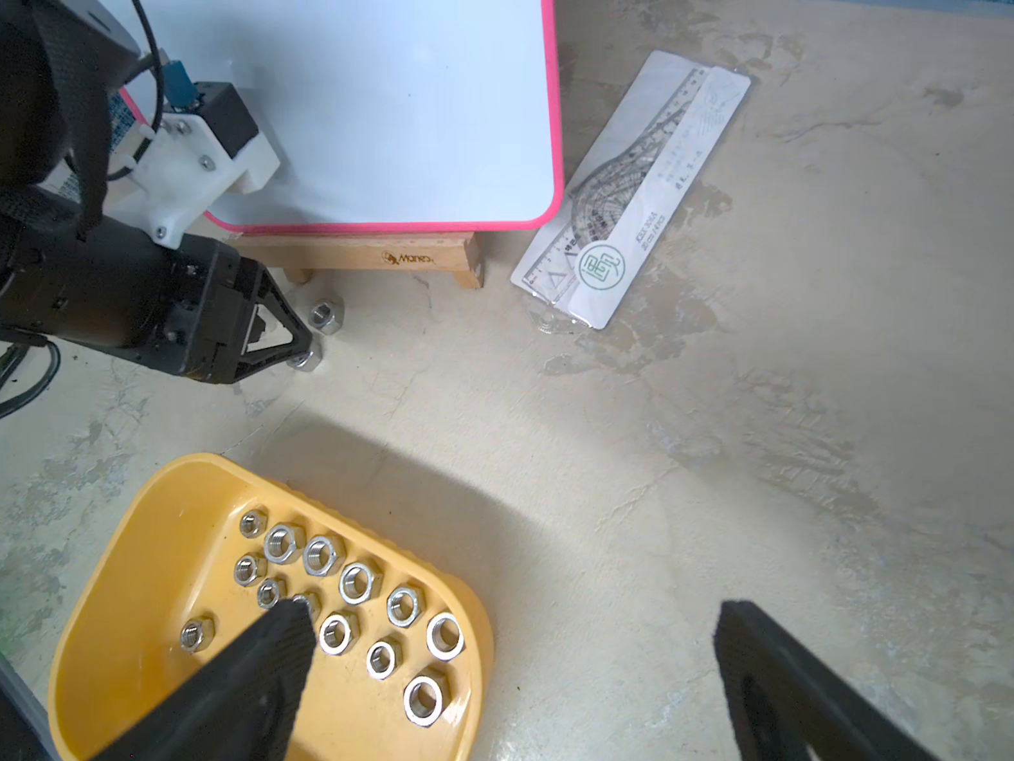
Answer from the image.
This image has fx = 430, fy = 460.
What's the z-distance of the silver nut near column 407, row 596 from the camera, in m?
roughly 0.282 m
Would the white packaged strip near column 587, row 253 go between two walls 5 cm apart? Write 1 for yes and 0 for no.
0
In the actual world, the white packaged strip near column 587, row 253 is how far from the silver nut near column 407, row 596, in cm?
roughly 25.0 cm
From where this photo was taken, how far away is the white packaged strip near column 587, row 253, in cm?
roughly 31.1 cm
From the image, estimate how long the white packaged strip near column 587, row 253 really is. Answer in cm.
roughly 21.1 cm
